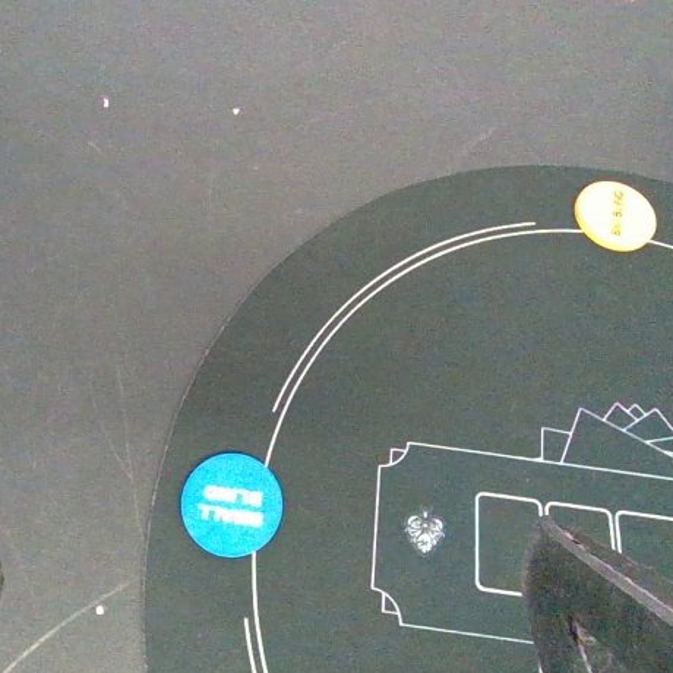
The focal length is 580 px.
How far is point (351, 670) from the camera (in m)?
0.253
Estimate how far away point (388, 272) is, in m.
0.331
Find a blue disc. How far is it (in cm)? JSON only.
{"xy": [231, 505], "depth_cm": 27.5}
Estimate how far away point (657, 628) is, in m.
0.064
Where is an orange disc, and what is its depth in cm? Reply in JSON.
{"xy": [615, 214], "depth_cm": 35.2}
